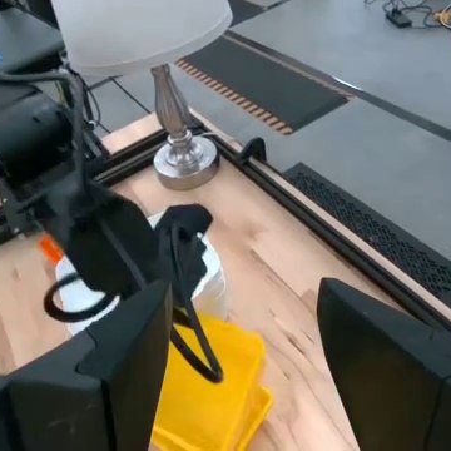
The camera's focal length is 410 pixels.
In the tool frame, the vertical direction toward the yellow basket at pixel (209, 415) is down.
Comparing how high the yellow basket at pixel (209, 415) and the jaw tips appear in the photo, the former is lower.
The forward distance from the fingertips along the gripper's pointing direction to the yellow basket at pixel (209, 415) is 271 millimeters.
